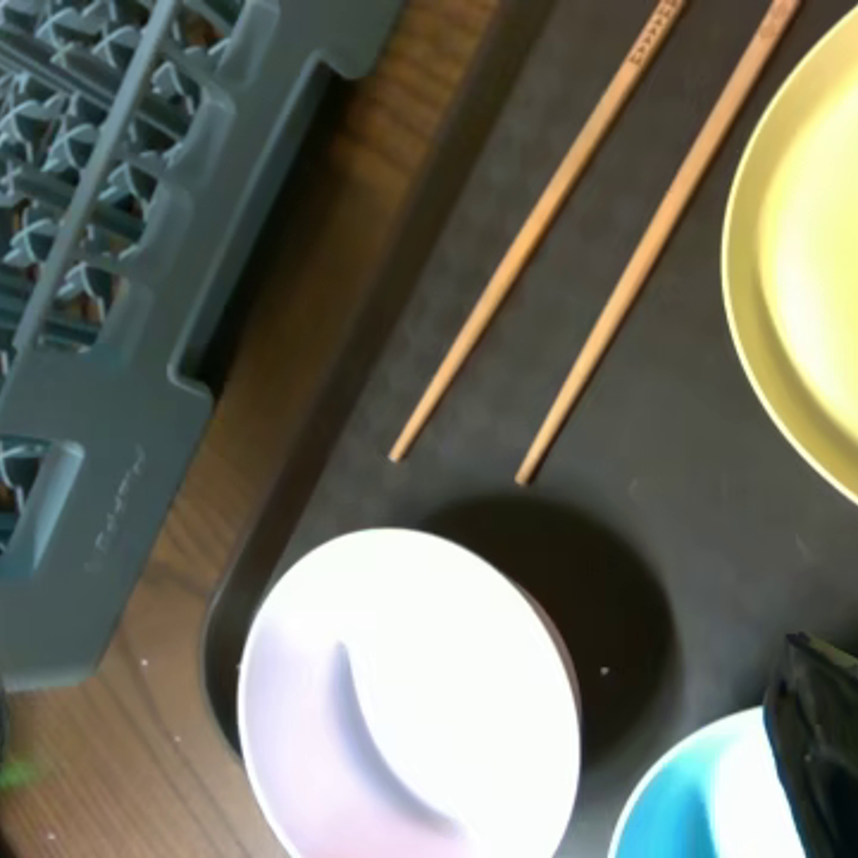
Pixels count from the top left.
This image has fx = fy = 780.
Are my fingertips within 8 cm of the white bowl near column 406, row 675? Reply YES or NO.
NO.

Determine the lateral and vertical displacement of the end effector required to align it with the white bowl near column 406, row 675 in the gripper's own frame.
Right by 1.3 cm, down by 13.1 cm.

